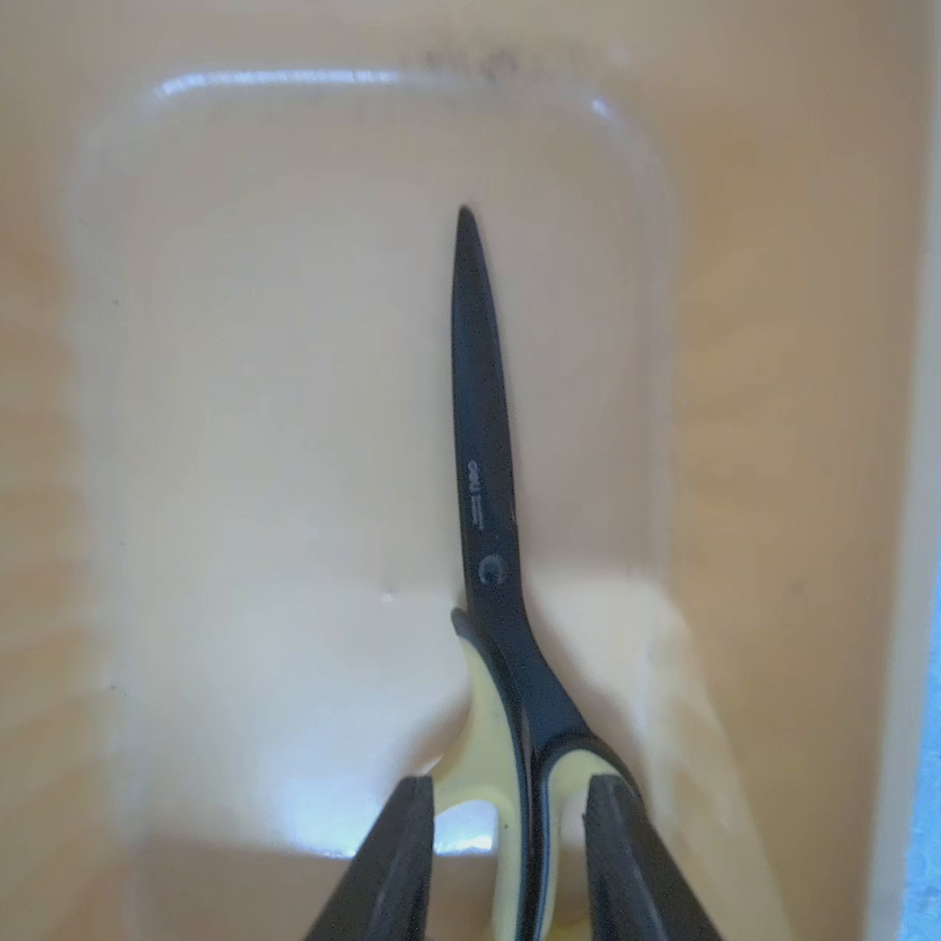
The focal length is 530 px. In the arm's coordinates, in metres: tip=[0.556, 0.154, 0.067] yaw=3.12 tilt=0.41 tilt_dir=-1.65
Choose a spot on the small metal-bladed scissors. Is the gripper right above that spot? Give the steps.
Small metal-bladed scissors: at (524, 759)
Where the gripper would land: (511, 709)
Gap right in the picture ~ 0.003 m
Gap up in the picture ~ -0.012 m
Picture right, in the arm's axes = (cos(yaw), sin(yaw)) = (cos(3.12), sin(3.12)) = (-1.000, 0.022)
Picture up, in the arm's axes = (-sin(yaw), cos(yaw)) = (-0.022, -1.000)
Move = gap right * picture right + gap up * picture up = 0.003 * (-1.000, 0.022) + (-0.012) * (-0.022, -1.000) = (-0.003, 0.012) m
New position = tip + move = (0.556, 0.154) + (-0.003, 0.012) = (0.553, 0.166) m
Length of the move = sqrt((-0.003)**2 + 0.012**2) = 0.012 m
Lined up (within 0.02 m)? 0.012 < 0.02, so yes
